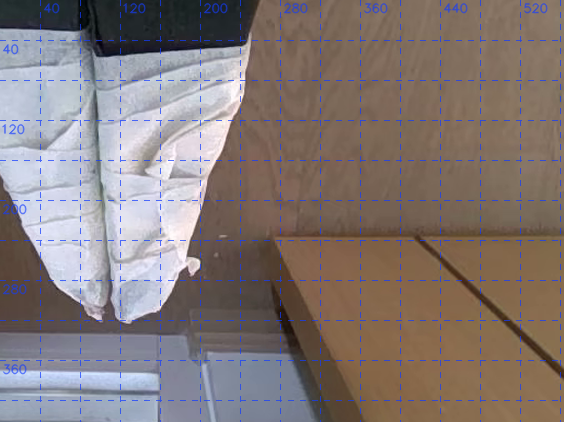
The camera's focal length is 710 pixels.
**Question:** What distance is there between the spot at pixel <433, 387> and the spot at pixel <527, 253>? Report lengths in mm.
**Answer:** 314 millimetres.

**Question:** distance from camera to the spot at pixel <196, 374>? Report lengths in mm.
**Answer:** 712 millimetres.

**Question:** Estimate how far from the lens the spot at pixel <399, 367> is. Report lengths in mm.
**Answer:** 503 millimetres.

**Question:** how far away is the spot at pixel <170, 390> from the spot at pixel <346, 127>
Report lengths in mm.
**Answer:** 322 millimetres.

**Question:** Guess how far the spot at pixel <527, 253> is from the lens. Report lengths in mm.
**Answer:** 750 millimetres.

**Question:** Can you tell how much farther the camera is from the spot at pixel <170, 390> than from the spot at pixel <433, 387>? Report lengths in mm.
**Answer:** 199 millimetres.

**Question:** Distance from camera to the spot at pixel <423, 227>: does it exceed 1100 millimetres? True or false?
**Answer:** False.

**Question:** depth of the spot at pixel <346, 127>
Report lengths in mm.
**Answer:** 755 millimetres.

